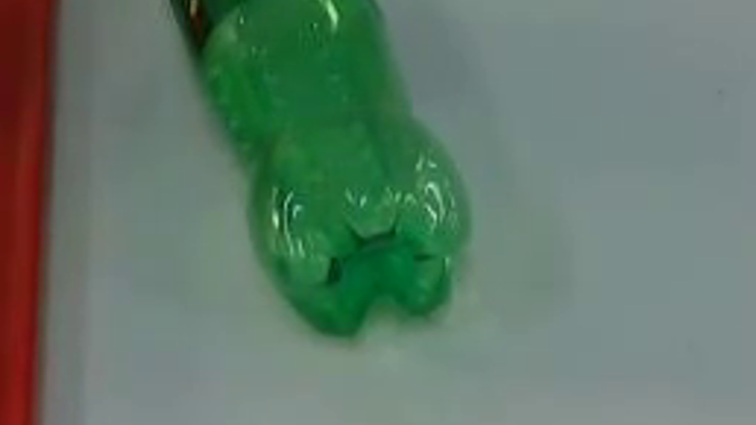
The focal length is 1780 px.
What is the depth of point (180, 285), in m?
0.533
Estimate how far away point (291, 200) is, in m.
0.494
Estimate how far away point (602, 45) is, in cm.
59.8
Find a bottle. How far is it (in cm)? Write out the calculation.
Location: (356, 191)
Endpoints: (205, 84), (382, 23)
Apparent span = sqrt((382 - 205)**2 + (84 - 23)**2) = 187 px
Physical span ~ 5.6 cm
Depth = focal length * physical span / apparent span = 1780 * 5.6 / 187 = 53.3 cm
